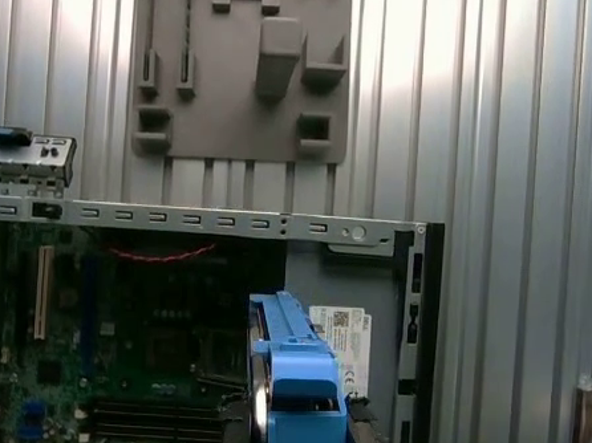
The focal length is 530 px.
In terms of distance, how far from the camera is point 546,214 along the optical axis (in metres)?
0.54

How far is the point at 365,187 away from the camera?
0.52 metres

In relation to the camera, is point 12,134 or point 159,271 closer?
point 12,134

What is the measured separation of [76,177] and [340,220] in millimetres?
290

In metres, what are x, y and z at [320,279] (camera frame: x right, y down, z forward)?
(0.016, 0.039, 0.356)

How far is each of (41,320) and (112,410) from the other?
107 mm

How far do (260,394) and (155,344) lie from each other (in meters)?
0.36

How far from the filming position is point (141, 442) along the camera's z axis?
1.566 ft

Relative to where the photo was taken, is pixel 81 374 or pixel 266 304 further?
pixel 81 374

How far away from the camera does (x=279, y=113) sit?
507 mm

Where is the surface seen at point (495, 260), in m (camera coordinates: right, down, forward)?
(0.195, 0.039, 0.531)

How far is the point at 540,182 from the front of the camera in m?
0.54

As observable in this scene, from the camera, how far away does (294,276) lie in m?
0.35

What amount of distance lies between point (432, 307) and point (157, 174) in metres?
0.29

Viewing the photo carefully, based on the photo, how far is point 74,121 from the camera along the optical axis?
0.50 m

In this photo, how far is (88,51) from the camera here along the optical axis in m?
0.50

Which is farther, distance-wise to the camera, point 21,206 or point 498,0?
point 498,0
